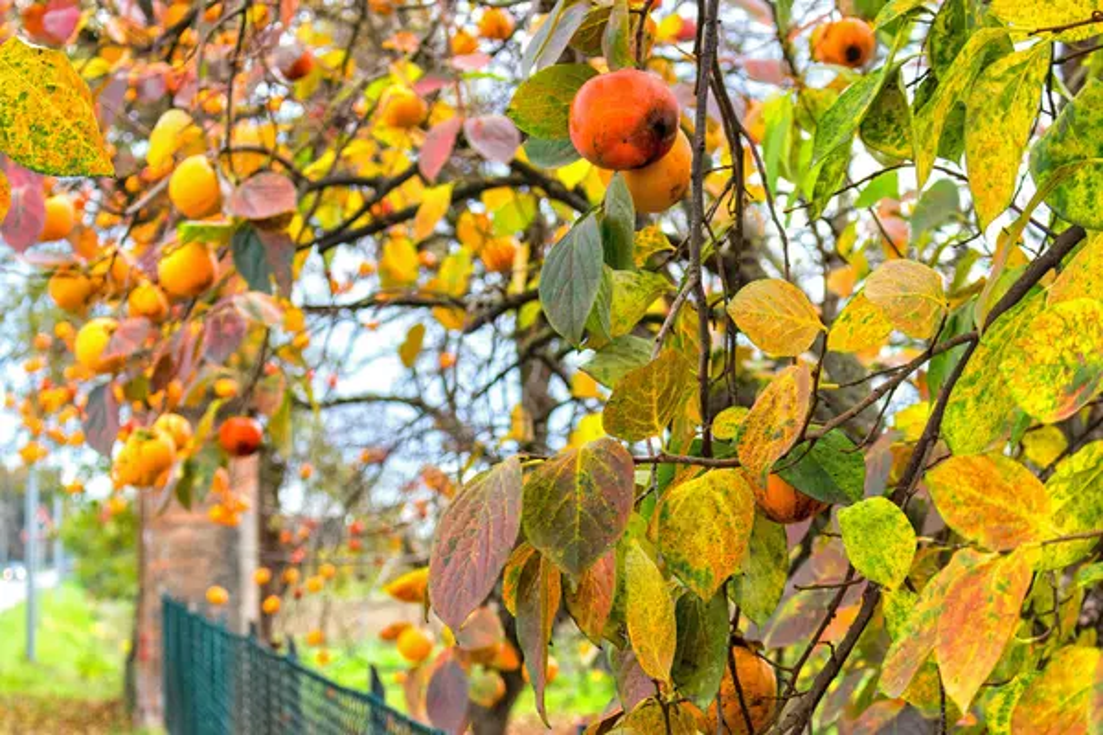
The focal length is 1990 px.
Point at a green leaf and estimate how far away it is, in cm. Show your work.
Position in the image: (1002, 127)
Endpoints: (982, 228), (1028, 48)
Size in the image = sqrt((1028 - 982)**2 + (228 - 48)**2) = 186 px
Actual size ~ 11.9 cm
Distance = focal length * actual size / size in the image = 1990 * 11.9 / 186 = 127.3 cm
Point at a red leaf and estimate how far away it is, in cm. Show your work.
Position in the image: (475, 542)
Endpoints: (443, 620), (510, 458)
Size in the image = sqrt((510 - 443)**2 + (620 - 458)**2) = 175 px
Actual size ~ 11.7 cm
Distance = focal length * actual size / size in the image = 1990 * 11.7 / 175 = 133.0 cm
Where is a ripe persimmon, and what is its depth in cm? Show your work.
Position in the image: (624, 120)
Endpoints: (570, 131), (677, 109)
Size in the image = sqrt((677 - 570)**2 + (131 - 109)**2) = 109 px
Actual size ~ 8.2 cm
Distance = focal length * actual size / size in the image = 1990 * 8.2 / 109 = 149.7 cm
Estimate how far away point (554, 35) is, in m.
1.511
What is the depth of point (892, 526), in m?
1.357
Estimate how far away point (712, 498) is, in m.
1.386
